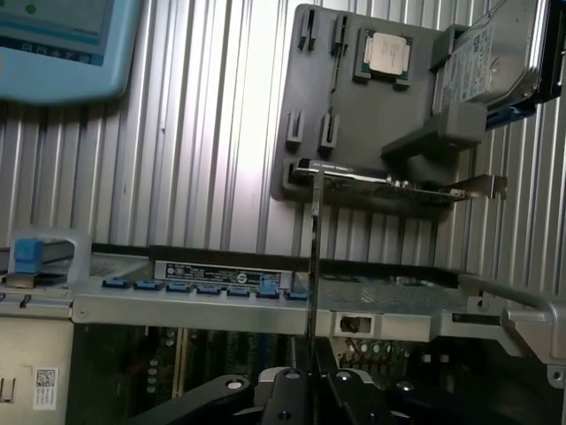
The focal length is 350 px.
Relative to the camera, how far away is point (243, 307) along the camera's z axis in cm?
21.5

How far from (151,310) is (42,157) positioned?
26.1cm

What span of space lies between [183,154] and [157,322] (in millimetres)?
217

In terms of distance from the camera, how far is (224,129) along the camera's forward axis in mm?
383

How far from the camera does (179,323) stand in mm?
211

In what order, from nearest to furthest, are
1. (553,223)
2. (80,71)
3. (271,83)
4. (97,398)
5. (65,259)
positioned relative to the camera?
(97,398)
(65,259)
(80,71)
(271,83)
(553,223)

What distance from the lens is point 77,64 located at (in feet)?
1.084

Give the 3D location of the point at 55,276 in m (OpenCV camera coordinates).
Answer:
(-0.155, 0.041, 0.235)

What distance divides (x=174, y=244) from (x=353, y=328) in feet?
0.745

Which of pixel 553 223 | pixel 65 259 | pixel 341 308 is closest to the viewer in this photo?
pixel 341 308

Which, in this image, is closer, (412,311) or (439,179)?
(412,311)

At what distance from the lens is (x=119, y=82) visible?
33.9cm

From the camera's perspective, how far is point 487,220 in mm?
414

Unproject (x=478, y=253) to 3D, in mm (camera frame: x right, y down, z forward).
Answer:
(233, 44, 412)

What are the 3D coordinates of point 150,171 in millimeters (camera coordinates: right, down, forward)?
(-142, -49, 375)

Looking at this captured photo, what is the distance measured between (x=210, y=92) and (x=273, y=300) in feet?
0.830

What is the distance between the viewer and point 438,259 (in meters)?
0.406

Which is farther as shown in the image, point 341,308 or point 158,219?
point 158,219

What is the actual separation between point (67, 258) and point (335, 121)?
0.285m

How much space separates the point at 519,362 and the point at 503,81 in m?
0.231

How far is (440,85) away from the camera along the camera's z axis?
1.228 feet

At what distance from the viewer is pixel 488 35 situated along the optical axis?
0.997ft

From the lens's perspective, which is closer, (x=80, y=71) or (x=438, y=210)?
(x=80, y=71)
